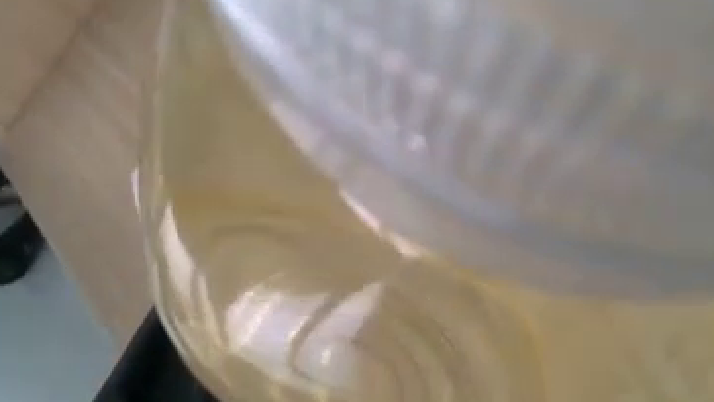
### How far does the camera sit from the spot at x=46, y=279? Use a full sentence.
Judging by eye, the spot at x=46, y=279 is 142.5 cm from the camera.

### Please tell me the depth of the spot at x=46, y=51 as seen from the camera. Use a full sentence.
The camera's distance to the spot at x=46, y=51 comes out to 56.3 cm.

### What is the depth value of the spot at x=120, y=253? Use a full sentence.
The distance from the camera to the spot at x=120, y=253 is 44.3 cm.

